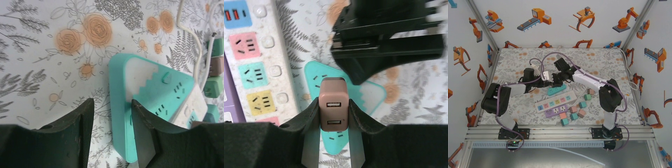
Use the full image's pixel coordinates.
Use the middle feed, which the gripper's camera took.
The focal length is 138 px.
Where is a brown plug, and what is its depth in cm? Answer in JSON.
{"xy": [333, 110], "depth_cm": 12.0}
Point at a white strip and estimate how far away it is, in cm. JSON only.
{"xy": [255, 63], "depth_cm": 19.5}
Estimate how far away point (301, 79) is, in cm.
23.9
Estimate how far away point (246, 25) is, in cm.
18.7
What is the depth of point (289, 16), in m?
0.223
